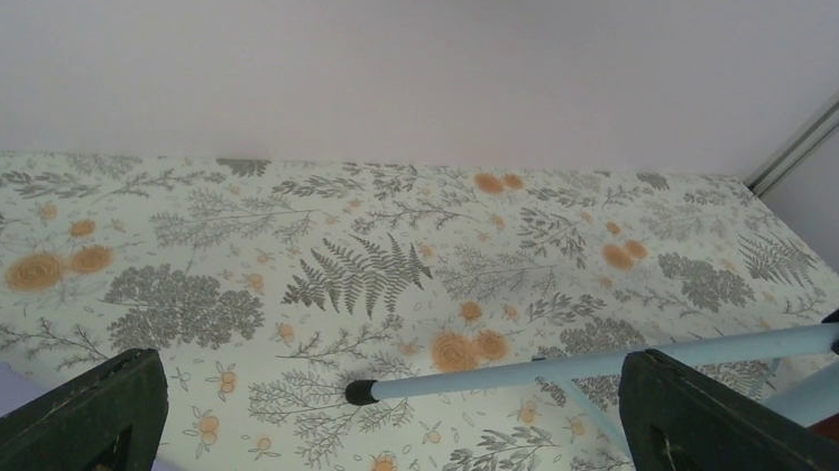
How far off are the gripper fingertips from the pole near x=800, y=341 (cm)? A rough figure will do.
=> roughly 26 cm
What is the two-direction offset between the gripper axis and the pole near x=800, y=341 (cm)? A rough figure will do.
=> right by 21 cm; down by 10 cm
